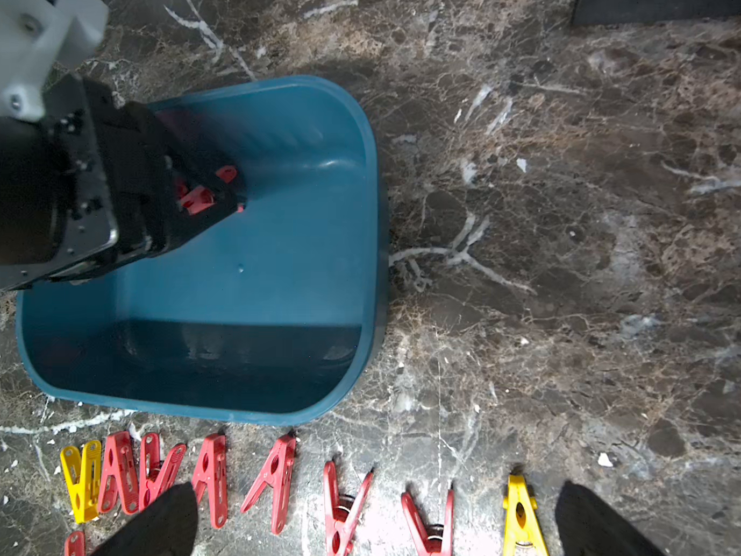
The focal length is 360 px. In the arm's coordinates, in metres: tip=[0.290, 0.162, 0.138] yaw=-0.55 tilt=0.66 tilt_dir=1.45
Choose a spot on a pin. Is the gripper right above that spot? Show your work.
Pin: at (208, 475)
Going straight down, the gripper lands at: (441, 411)
Error right in the picture ≈ -0.156 m
Error up in the picture ≈ -0.046 m
Picture right, in the arm's axes = (cos(yaw), sin(yaw)) = (cos(-0.55), sin(-0.55)) = (0.853, -0.523)
Picture up, in the arm's axes = (-sin(yaw), cos(yaw)) = (0.523, 0.853)
Move = error right × picture right + error up × picture up = -0.156 × (0.853, -0.523) + (-0.046) × (0.523, 0.853) = (-0.157, 0.042) m
New position = tip + move = (0.290, 0.162) + (-0.157, 0.042) = (0.133, 0.204) m
Length of the move = √((-0.157)² + 0.042²) = 0.163 m
Lined up (within 0.02 m)? 0.163 ≥ 0.02, so no
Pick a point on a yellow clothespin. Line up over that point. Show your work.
Yellow clothespin: at (520, 520)
Going straight down, the gripper lands at: (441, 411)
Error right in the picture ≈ 0.042 m
Error up in the picture ≈ -0.049 m
Picture right, in the arm's axes = (cos(yaw), sin(yaw)) = (cos(-0.55), sin(-0.55)) = (0.853, -0.523)
Picture up, in the arm's axes = (-sin(yaw), cos(yaw)) = (0.523, 0.853)
Move = error right × picture right + error up × picture up = 0.042 × (0.853, -0.523) + (-0.049) × (0.523, 0.853) = (0.010, -0.064) m
New position = tip + move = (0.290, 0.162) + (0.010, -0.064) = (0.300, 0.098) m
Length of the move = √(0.010² + (-0.064)²) = 0.065 m
Already lined up (within 0.02 m)? 0.065 ≥ 0.02, so no
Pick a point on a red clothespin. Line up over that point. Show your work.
Red clothespin: at (277, 473)
Going straight down, the gripper lands at: (441, 411)
Error right in the picture ≈ -0.103 m
Error up in the picture ≈ -0.040 m
Picture right, in the arm's axes = (cos(yaw), sin(yaw)) = (cos(-0.55), sin(-0.55)) = (0.853, -0.523)
Picture up, in the arm's axes = (-sin(yaw), cos(yaw)) = (0.523, 0.853)
Move = error right × picture right + error up × picture up = -0.103 × (0.853, -0.523) + (-0.040) × (0.523, 0.853) = (-0.109, 0.020) m
New position = tip + move = (0.290, 0.162) + (-0.109, 0.020) = (0.181, 0.182) m
Length of the move = √((-0.109)² + 0.020²) = 0.111 m
Already lined up (within 0.02 m)? 0.111 ≥ 0.02, so no
